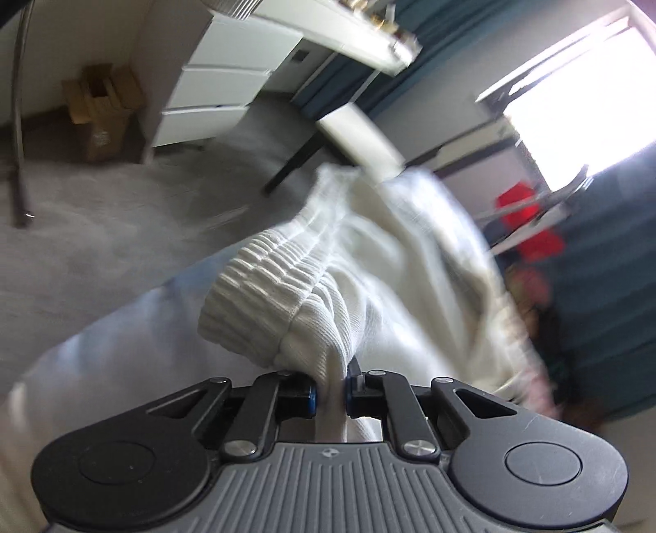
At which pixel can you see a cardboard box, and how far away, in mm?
(103, 111), 631 mm

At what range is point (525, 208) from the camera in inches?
42.62

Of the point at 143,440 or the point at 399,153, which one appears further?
the point at 399,153

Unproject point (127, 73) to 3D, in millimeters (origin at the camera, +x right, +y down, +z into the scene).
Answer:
(-743, -756, 712)

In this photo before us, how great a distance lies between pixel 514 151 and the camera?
4.564ft

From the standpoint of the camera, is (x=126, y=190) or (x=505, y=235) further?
(x=505, y=235)

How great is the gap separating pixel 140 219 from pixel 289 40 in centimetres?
76.0

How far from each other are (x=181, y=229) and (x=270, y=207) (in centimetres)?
42.7

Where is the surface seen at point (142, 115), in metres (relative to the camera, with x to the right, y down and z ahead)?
(-0.649, -0.570, 0.770)

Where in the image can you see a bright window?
[582,111]

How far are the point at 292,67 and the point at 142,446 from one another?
188.5 centimetres

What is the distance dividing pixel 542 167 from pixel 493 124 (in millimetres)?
693

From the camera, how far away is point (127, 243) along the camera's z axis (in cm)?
78.2

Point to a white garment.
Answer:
(369, 279)

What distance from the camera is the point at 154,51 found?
62.7 cm

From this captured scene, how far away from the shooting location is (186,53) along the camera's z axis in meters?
0.58

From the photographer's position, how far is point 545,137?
4.335ft

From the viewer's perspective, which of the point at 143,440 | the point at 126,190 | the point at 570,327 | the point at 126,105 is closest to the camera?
the point at 143,440

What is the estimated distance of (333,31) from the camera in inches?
31.57

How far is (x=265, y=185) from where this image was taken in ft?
4.18
